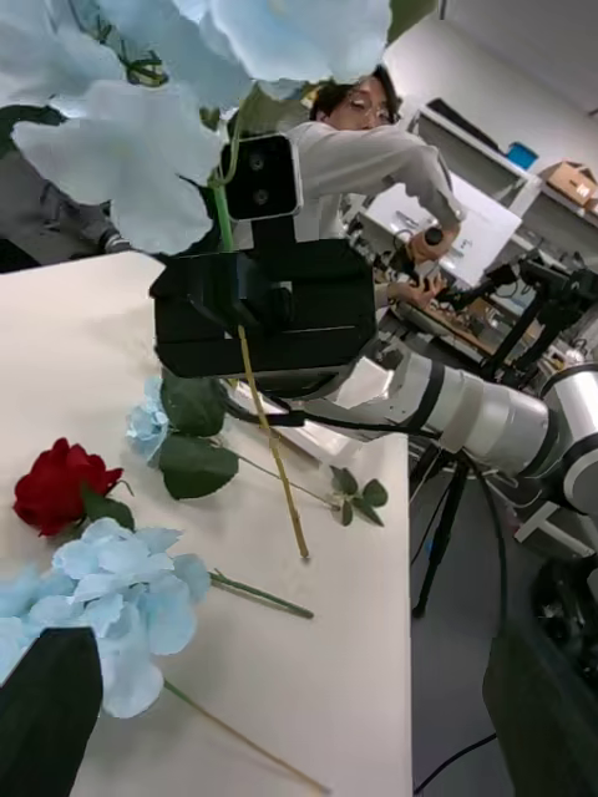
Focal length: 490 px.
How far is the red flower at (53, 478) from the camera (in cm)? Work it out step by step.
Physical size ≈ 5.7 cm
Endpoints: (34, 462), (83, 505)
Size in the image = √((83 − 34)² + (505 − 462)²) = 65 px
Distance = focal length × physical size / size in the image = 490 × 5.7 / 65 = 43.0 cm
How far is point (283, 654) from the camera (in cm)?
45.7
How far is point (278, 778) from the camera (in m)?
0.366
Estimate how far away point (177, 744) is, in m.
0.350
